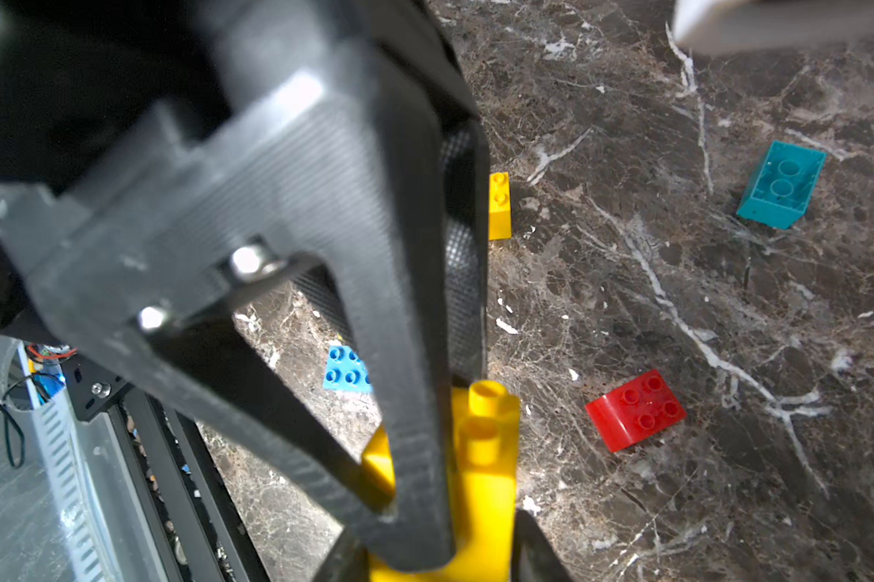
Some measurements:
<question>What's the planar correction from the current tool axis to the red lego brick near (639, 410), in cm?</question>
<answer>Go 12.8 cm right and 6.4 cm down.</answer>
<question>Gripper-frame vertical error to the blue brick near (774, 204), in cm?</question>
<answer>Move the gripper 4.2 cm up.</answer>
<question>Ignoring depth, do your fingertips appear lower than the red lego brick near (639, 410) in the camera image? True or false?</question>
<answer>True.</answer>
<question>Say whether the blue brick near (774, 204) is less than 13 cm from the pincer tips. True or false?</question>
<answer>false</answer>
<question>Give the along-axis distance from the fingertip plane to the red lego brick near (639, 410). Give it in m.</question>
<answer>About 0.124 m, forward only.</answer>
